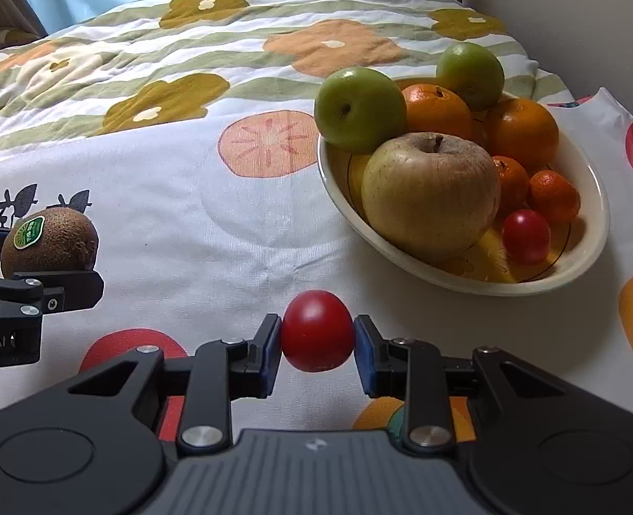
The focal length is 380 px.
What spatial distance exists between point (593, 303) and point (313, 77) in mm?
610

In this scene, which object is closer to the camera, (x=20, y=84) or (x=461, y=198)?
(x=461, y=198)

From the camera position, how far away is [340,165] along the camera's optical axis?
220mm

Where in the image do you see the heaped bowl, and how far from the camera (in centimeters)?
(593,203), 21.0 centimeters

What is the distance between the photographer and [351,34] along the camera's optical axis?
76.4 centimetres

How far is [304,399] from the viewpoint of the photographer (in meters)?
0.178

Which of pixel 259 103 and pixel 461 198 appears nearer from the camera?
pixel 461 198

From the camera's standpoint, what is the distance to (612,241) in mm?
225

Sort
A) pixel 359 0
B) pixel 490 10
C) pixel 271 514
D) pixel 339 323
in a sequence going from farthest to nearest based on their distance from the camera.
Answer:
pixel 490 10
pixel 359 0
pixel 339 323
pixel 271 514

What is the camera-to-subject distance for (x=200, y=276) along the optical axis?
8.57 inches

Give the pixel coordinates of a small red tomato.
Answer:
[318, 337]

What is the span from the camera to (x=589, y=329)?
0.190m

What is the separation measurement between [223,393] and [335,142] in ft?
0.557

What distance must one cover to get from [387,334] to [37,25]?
175.6 centimetres

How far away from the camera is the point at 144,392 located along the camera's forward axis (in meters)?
0.072

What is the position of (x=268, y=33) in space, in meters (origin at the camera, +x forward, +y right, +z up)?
(0.773, -0.108, 0.507)

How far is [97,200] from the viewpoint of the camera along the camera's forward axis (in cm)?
25.4

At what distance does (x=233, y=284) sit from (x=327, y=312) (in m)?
0.095

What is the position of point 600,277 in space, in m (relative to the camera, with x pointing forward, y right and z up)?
(0.210, 0.191, -0.017)
